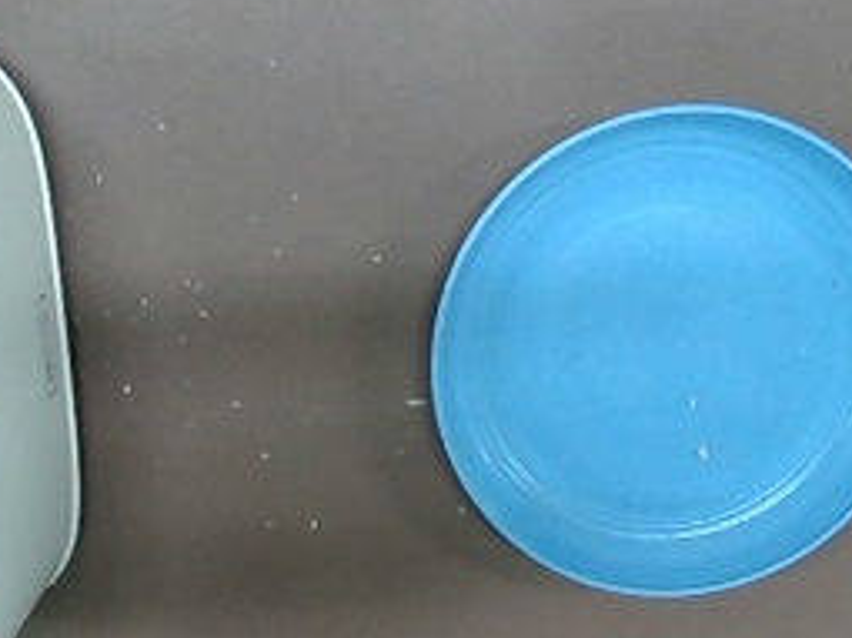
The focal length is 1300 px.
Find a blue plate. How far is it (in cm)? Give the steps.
Position in the image: (683, 325)
Opposite edges: (679, 108), (679, 592)
Span in the image = 592 - 108 = 484 px
True span: about 19.8 cm
Depth = focal length * true span / span in the image = 1300 * 19.8 / 484 = 53.2 cm
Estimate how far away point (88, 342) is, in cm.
52.1
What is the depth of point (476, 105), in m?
0.50
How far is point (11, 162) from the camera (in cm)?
45.0
